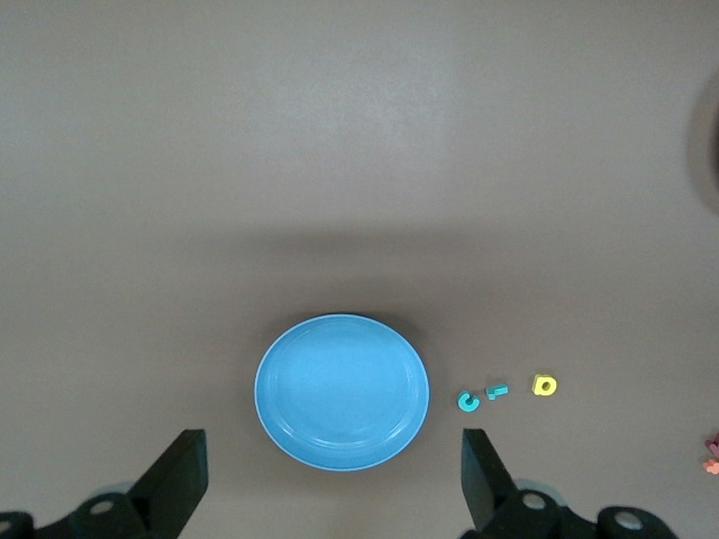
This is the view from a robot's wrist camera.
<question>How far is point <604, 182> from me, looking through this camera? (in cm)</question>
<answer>approx. 46.1 cm</answer>
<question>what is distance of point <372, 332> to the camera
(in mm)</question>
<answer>approx. 495 mm</answer>
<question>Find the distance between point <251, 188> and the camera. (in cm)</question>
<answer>approx. 46.0 cm</answer>
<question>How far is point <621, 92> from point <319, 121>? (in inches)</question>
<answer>approx. 12.2 in</answer>
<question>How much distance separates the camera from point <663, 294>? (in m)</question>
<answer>approx. 0.491 m</answer>
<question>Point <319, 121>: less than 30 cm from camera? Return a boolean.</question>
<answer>false</answer>
